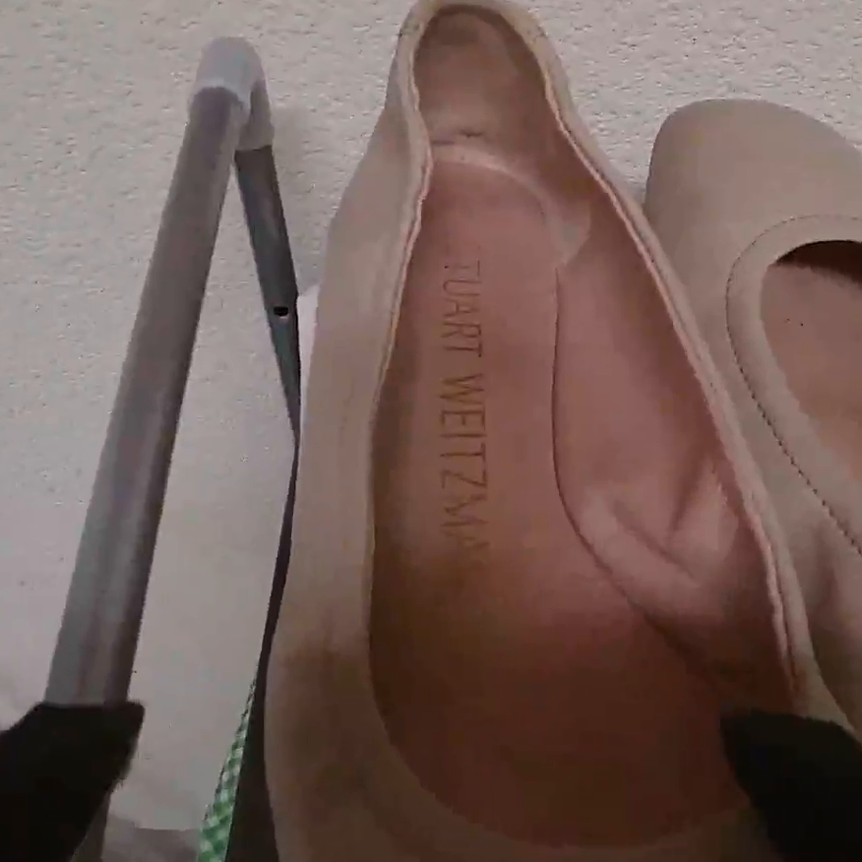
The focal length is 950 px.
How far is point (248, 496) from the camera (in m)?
0.497
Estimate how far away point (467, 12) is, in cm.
19.7
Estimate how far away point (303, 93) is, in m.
0.322
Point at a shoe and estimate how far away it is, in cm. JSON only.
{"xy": [502, 494], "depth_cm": 19.1}
